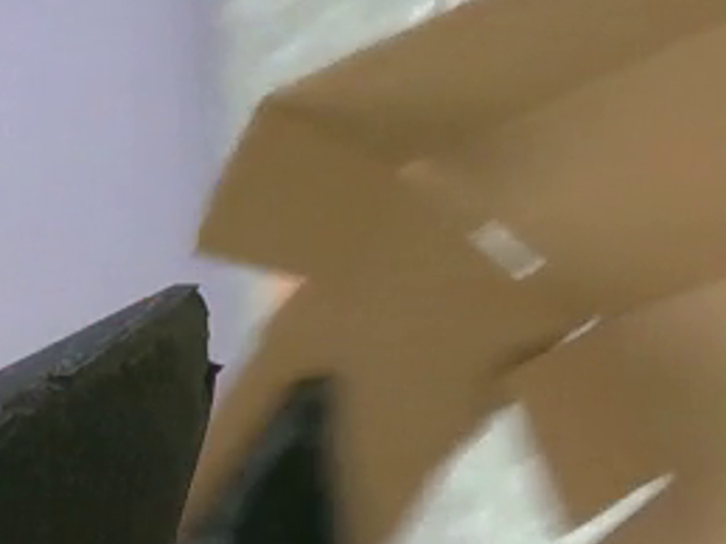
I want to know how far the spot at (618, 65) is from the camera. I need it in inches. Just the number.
10.4

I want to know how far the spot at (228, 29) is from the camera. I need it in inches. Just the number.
35.5

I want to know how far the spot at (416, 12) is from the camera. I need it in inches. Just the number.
24.6

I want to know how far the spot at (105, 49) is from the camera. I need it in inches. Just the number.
36.0

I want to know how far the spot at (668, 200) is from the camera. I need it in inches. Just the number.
12.4

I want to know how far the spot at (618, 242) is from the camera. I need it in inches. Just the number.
13.2

